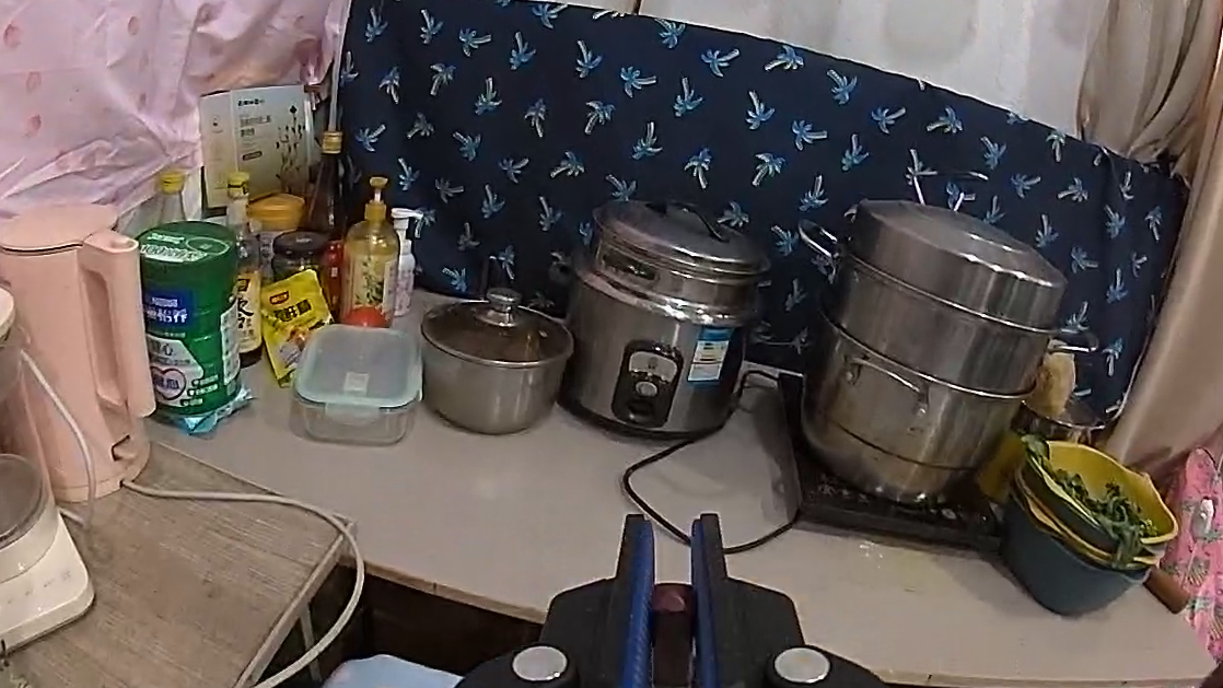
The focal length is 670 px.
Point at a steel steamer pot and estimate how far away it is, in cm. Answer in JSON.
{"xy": [666, 287], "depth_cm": 77.2}
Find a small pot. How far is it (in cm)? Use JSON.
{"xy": [496, 356], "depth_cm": 74.6}
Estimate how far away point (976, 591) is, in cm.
70.3
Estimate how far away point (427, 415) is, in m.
0.782
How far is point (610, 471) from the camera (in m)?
0.777
